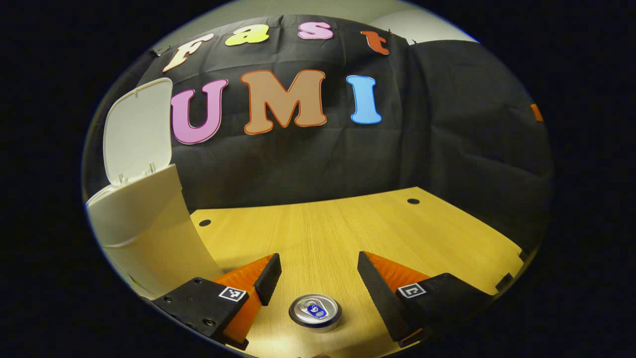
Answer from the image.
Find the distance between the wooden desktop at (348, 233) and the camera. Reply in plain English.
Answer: The wooden desktop at (348, 233) sits about 40.9 cm away.
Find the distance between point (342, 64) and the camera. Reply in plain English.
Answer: Point (342, 64) sits about 50.6 cm away.
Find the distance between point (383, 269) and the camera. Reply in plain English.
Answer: Point (383, 269) sits about 10.0 cm away.
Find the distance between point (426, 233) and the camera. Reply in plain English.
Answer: Point (426, 233) sits about 34.3 cm away.
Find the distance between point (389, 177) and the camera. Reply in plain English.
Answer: Point (389, 177) sits about 69.9 cm away.
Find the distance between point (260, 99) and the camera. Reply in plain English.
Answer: Point (260, 99) sits about 51.0 cm away.
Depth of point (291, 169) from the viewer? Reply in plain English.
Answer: 65.1 cm, roughly.
